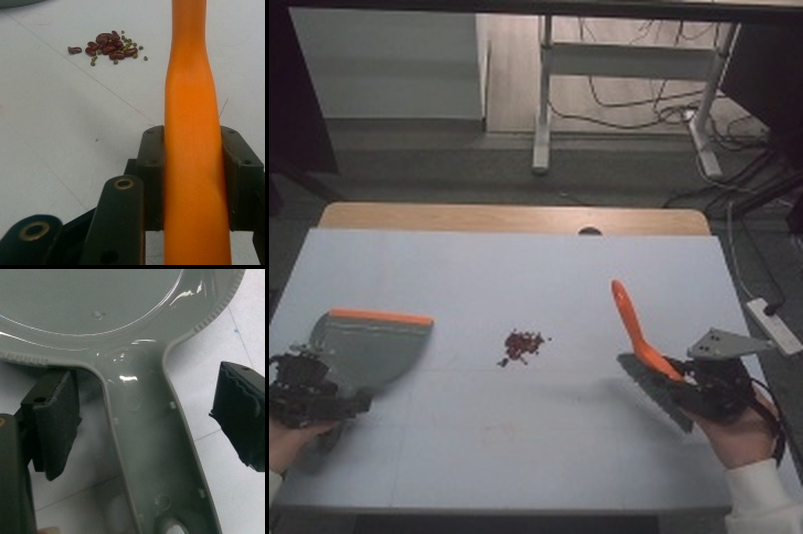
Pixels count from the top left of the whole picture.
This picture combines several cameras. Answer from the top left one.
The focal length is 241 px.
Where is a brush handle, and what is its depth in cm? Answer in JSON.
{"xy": [188, 83], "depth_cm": 10.8}
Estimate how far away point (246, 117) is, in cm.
22.8
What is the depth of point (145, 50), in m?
0.282
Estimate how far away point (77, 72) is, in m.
0.263
